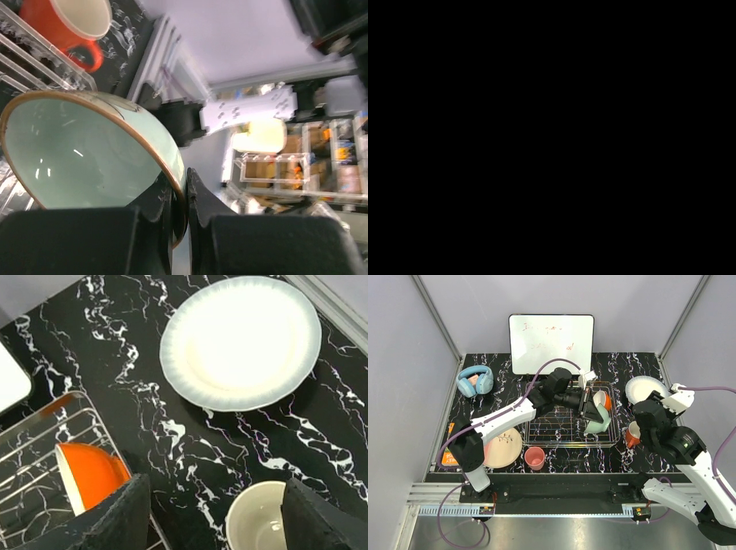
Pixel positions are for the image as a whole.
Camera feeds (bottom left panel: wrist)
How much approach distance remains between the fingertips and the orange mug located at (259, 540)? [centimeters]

about 8.5 cm

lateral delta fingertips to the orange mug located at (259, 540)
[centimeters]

4.2 cm to the right

